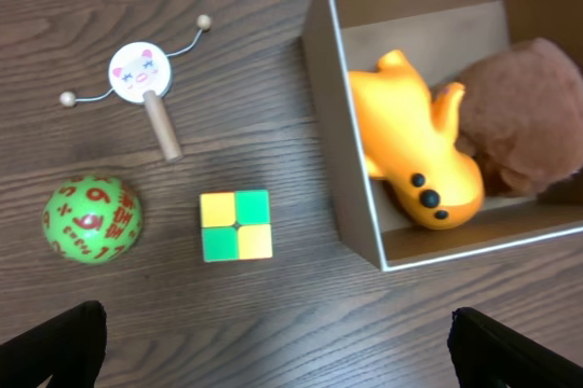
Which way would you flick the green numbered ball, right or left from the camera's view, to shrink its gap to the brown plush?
Right.
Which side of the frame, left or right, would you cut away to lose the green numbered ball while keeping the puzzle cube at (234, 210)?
Left.
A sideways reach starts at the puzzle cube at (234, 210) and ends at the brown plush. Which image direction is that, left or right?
Right.
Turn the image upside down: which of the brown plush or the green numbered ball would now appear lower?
The brown plush.
